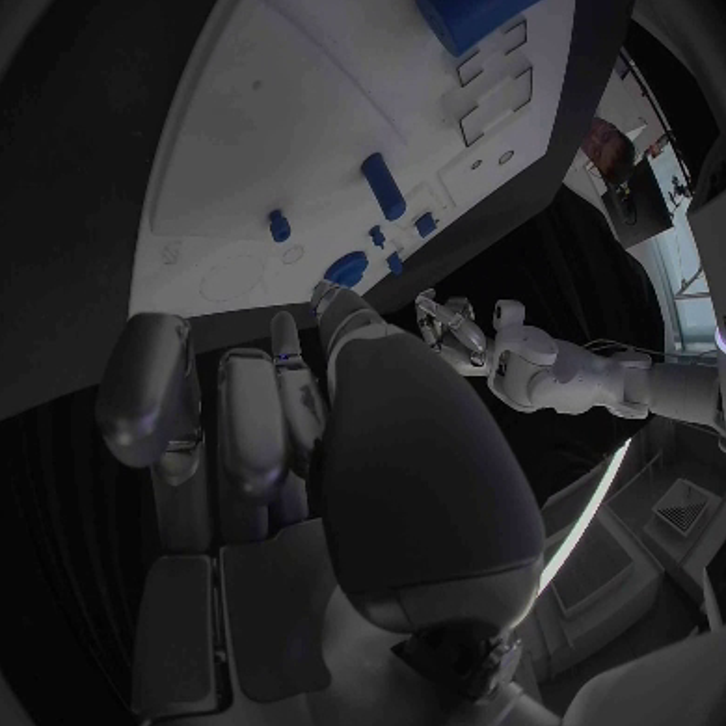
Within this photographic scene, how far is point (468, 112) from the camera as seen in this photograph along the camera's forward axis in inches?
5.29

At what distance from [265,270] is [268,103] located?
159 millimetres

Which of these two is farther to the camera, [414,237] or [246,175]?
[414,237]

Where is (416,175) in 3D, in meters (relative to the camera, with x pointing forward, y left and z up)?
(0.216, -0.053, 0.146)

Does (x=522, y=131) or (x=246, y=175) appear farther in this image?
(x=522, y=131)

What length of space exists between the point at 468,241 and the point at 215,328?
0.53 m

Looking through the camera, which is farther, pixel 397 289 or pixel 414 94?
pixel 397 289

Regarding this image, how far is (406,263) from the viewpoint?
458mm

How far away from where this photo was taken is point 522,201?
1.447 feet

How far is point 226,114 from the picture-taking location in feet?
0.25

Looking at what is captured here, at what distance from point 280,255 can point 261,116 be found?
14.0 cm

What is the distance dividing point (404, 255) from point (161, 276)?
1.185ft

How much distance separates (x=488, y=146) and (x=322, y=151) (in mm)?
188

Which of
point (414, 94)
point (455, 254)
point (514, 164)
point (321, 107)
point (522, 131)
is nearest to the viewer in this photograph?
point (321, 107)

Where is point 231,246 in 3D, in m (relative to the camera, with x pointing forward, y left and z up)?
(0.172, 0.102, 0.074)

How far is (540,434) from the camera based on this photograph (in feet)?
3.21

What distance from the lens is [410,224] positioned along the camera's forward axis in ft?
0.95

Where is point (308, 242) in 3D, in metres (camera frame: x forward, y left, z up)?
(0.231, 0.053, 0.094)

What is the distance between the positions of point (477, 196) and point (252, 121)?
1.094ft

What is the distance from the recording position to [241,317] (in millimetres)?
288

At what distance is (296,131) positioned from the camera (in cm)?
10.6

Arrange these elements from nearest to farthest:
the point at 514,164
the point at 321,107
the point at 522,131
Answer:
1. the point at 321,107
2. the point at 522,131
3. the point at 514,164

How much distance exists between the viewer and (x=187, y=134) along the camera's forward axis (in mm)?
72
